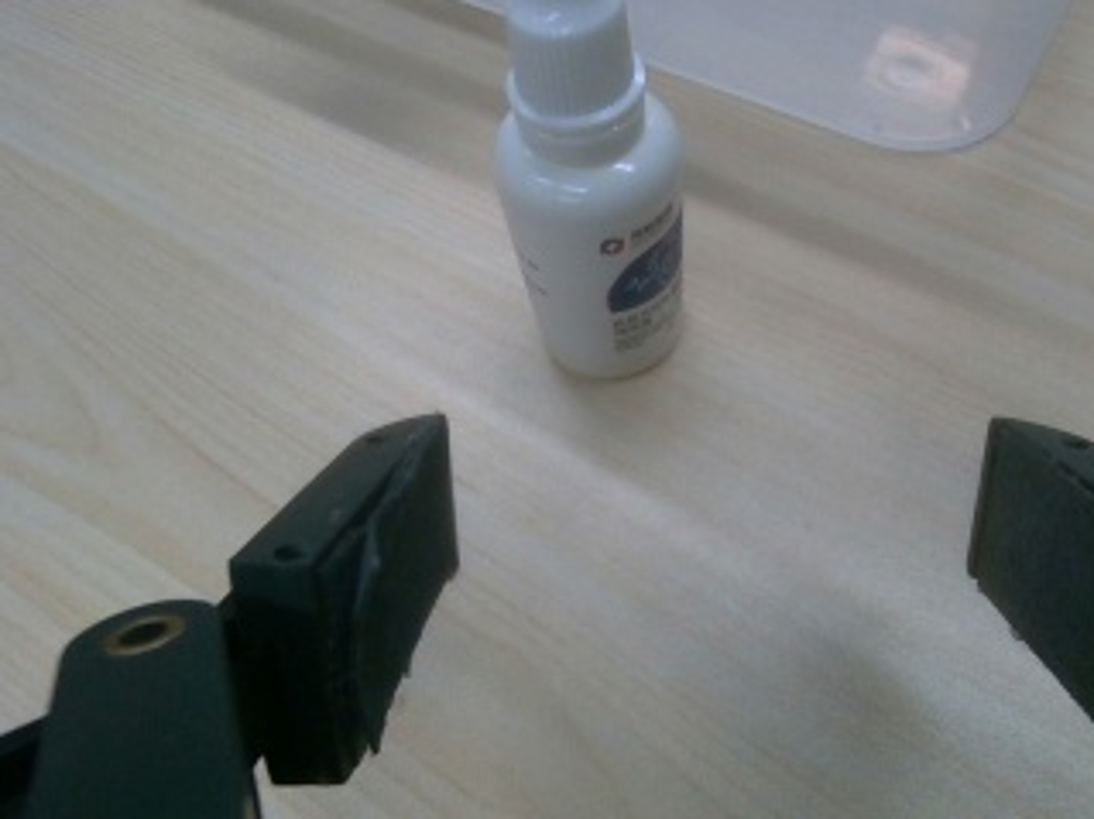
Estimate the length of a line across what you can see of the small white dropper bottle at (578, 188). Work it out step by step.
True size ≈ 2.8 cm
Edges: (498, 188), (680, 188)
Size in the image = 680 − 498 = 182 px
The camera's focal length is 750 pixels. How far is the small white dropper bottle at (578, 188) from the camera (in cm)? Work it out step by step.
Distance from the camera = focal length × true size ÷ size in the image = 750 × 2.8 ÷ 182 = 11.5 cm
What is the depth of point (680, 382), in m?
0.154
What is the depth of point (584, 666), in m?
0.128
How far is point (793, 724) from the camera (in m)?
0.123
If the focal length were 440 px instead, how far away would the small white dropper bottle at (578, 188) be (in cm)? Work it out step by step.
Distance from the camera = focal length × true size ÷ size in the image = 440 × 2.8 ÷ 182 = 6.8 cm
